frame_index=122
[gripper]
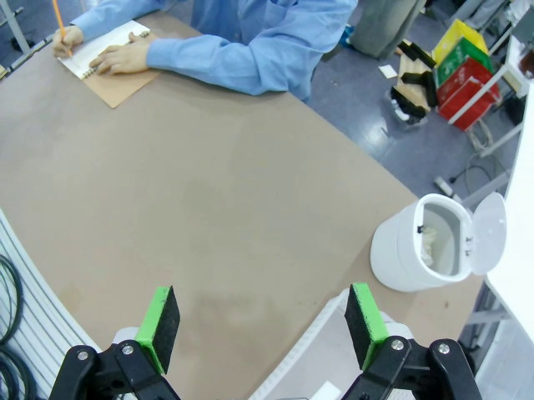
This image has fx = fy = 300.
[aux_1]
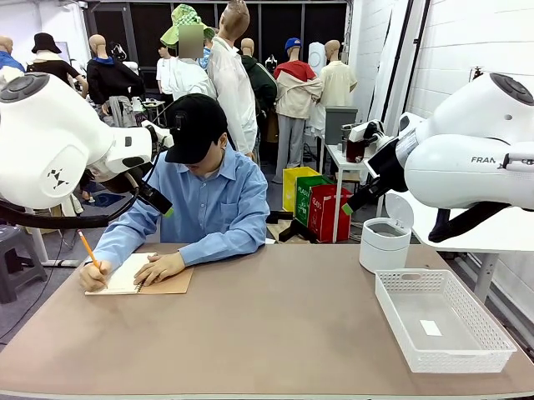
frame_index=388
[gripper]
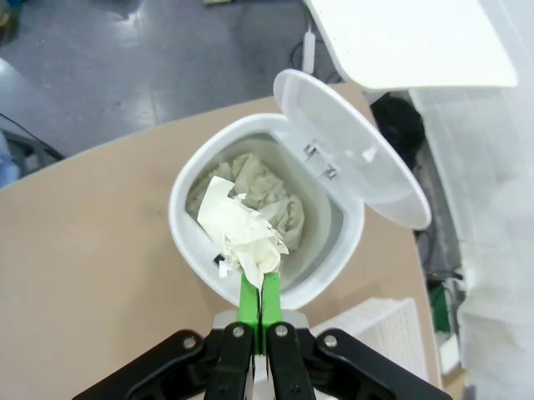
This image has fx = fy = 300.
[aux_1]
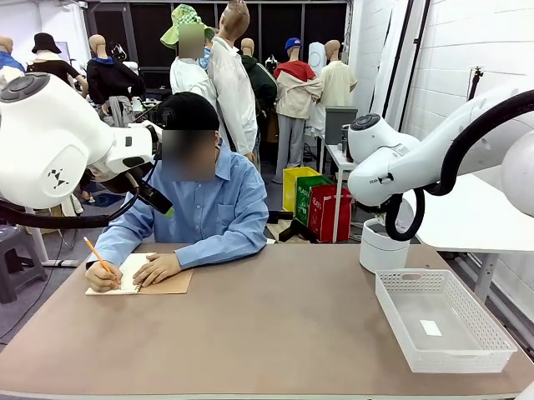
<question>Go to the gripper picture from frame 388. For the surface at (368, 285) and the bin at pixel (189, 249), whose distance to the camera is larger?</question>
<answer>the surface at (368, 285)</answer>
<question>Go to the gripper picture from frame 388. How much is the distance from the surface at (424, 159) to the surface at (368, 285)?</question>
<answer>1319 mm</answer>
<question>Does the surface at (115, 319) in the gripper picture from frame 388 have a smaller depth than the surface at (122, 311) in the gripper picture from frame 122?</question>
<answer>yes</answer>
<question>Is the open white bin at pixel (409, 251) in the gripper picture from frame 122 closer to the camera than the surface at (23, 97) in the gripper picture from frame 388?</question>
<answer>yes</answer>
